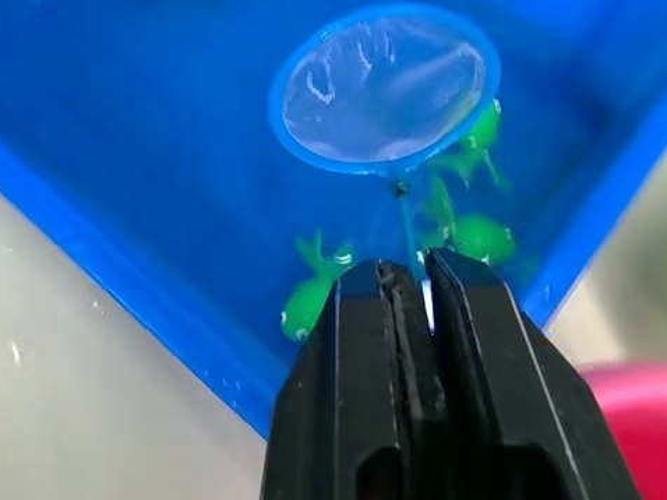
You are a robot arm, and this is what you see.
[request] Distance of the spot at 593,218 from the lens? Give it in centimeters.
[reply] About 14.8 cm
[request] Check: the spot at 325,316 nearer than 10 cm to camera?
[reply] Yep
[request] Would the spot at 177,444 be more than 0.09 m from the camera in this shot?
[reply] Yep
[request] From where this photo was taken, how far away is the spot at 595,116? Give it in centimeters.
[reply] About 20.4 cm
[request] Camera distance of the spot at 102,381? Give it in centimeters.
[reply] About 21.6 cm
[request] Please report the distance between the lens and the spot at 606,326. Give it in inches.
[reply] About 7.7 in
